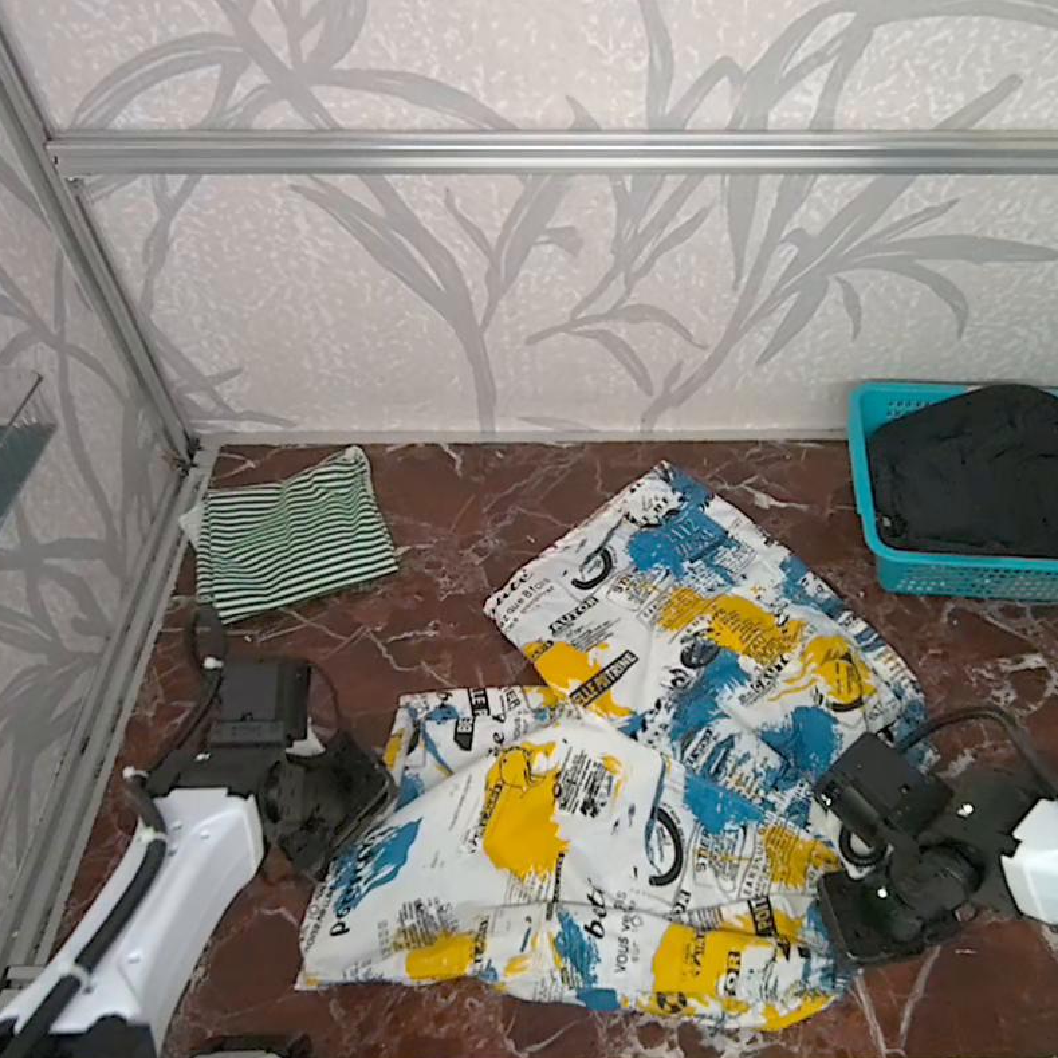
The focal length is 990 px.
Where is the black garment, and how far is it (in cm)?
(968, 469), 107.9 cm
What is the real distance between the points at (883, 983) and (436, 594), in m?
0.587
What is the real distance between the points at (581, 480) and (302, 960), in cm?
61.3
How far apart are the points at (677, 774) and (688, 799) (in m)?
0.026
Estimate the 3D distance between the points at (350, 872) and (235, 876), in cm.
28.6
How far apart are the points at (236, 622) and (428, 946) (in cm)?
42.2
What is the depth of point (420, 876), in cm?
85.9
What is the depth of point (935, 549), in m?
0.998
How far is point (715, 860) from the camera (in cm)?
88.9
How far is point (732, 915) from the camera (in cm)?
84.5
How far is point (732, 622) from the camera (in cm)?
104.7
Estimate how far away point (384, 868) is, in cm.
85.1
